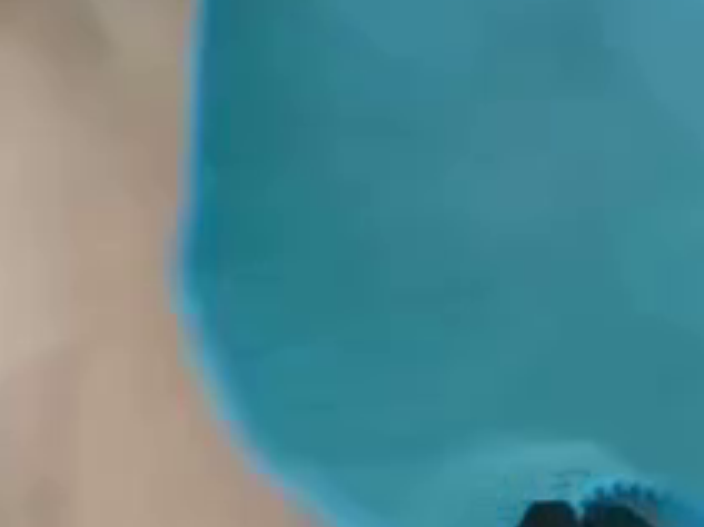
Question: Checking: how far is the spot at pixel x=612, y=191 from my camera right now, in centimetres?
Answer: 27 centimetres

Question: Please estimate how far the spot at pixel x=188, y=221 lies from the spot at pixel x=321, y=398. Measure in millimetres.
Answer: 89 millimetres

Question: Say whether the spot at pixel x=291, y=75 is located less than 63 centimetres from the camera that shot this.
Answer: yes

